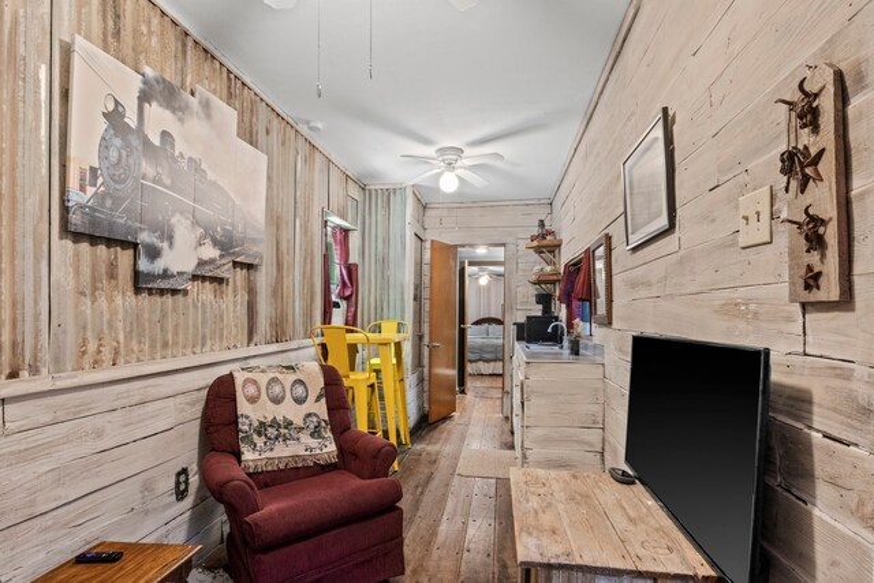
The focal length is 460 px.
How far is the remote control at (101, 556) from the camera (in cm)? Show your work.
Edges: (74, 557), (122, 557)
True span parallel to the image plane ≈ 16.0 cm
Span in pixels = 122 − 74 = 48 px
Distance from the camera = focal length × true span / span in pixels = 460 × 16.0 / 48 = 153.3 cm
